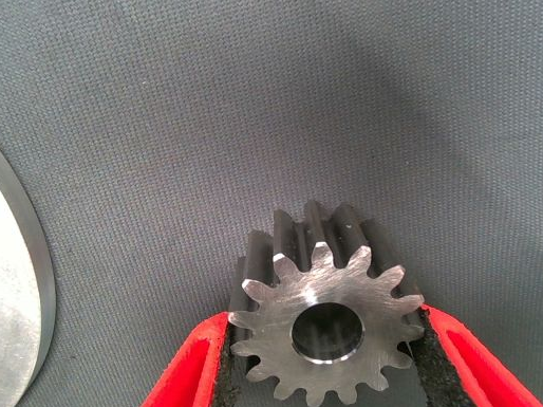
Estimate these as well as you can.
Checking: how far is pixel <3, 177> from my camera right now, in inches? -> 4 inches or so.
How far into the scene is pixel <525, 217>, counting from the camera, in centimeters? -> Close to 10 centimeters.
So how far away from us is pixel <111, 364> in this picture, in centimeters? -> It's roughly 12 centimeters from the lens.
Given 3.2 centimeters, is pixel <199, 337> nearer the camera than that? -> no
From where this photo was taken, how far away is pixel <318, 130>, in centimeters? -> Roughly 9 centimeters from the viewpoint.
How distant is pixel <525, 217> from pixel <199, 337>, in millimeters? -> Around 86 millimeters, point to point.
